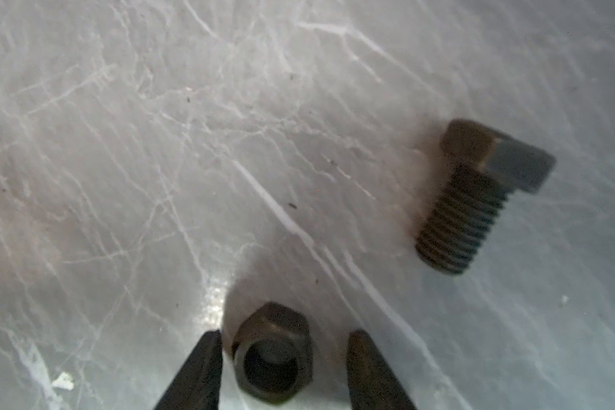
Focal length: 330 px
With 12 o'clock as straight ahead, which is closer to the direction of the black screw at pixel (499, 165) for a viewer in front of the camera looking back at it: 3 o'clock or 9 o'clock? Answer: 9 o'clock
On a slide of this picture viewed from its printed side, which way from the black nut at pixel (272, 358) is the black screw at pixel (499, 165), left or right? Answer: right
